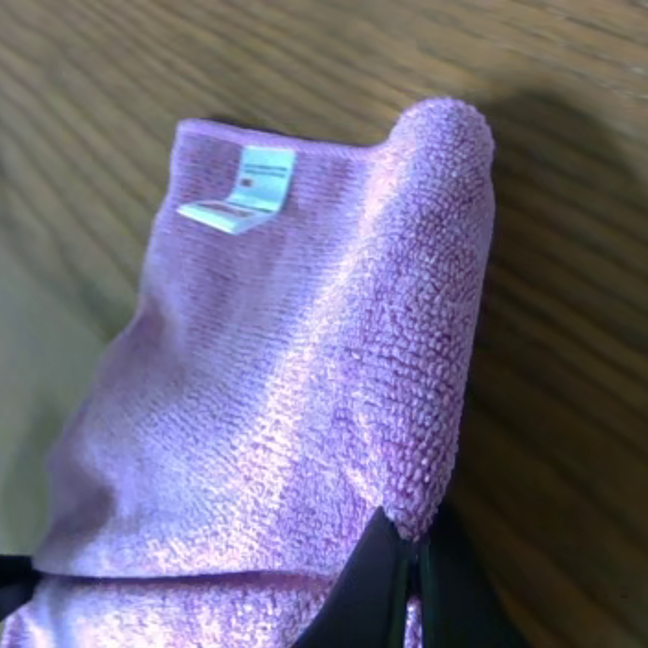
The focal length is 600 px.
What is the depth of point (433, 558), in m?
0.073
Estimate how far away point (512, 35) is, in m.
0.153
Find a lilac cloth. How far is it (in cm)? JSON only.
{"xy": [266, 420], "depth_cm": 17.1}
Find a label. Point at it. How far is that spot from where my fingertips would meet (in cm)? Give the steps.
Where the fingertips would meet: pixel (409, 547), depth ≈ 9.5 cm
Label: pixel (234, 214), depth ≈ 19.1 cm
Ahead = object depth - fingertip depth = 19.1 - 9.5 = 9.6 cm
Right of the fingertips ≈ -5.6 cm
Down from the fingertips ≈ -7.1 cm
Total distance = √(ahead² + right² + down²) = √(9.6² + (-5.6)² + (-7.1)²) = 13.2 cm
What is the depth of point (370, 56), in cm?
17.2
